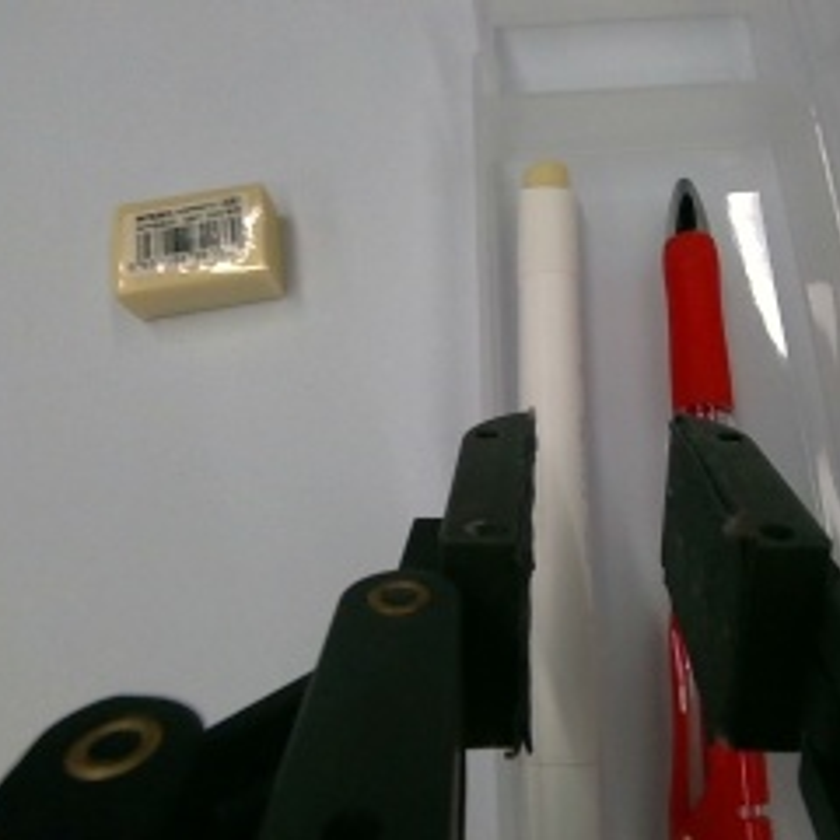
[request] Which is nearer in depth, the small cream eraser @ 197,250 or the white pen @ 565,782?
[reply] the white pen
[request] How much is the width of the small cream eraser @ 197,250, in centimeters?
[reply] around 3.4 cm
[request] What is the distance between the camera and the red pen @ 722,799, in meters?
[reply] around 0.121 m
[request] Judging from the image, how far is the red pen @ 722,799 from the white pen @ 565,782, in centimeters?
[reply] around 2.6 cm
